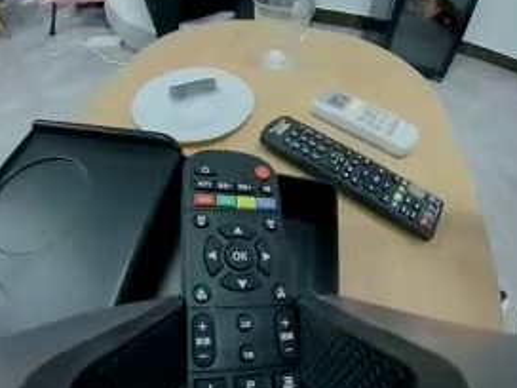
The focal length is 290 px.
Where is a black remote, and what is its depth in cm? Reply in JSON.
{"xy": [325, 158], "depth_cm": 27.5}
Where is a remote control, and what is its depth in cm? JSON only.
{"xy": [242, 305], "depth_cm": 9.5}
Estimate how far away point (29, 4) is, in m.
1.803
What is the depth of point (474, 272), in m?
0.209
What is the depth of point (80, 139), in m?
0.218
